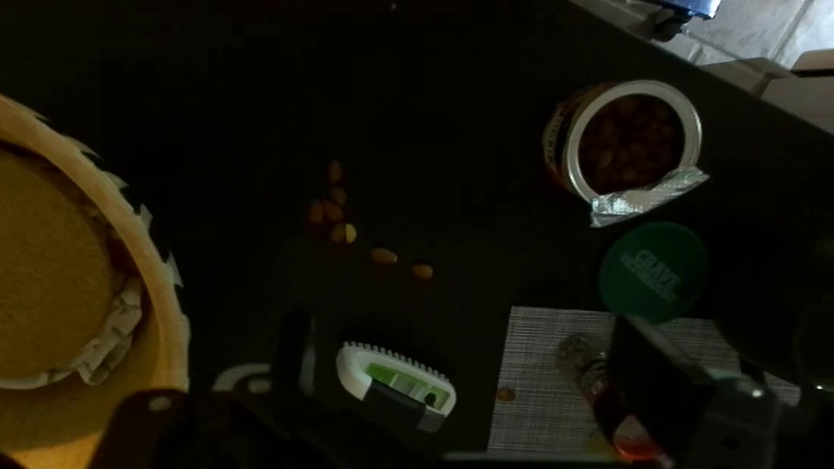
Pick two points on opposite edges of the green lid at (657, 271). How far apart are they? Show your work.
True span ≈ 8.5 cm
Edges: (602, 257), (704, 283)
Apparent span = √((704 - 602)² + (283 - 257)²) = 105 px
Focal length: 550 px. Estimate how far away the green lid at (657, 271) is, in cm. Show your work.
Distance from the camera = focal length × true span / apparent span = 550 × 8.5 / 105 = 44.5 cm
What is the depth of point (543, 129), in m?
0.42
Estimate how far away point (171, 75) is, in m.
0.42
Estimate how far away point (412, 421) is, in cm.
42.5
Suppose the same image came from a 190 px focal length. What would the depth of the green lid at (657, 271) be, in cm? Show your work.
Distance from the camera = focal length × true span / apparent span = 190 × 8.5 / 105 = 15.4 cm
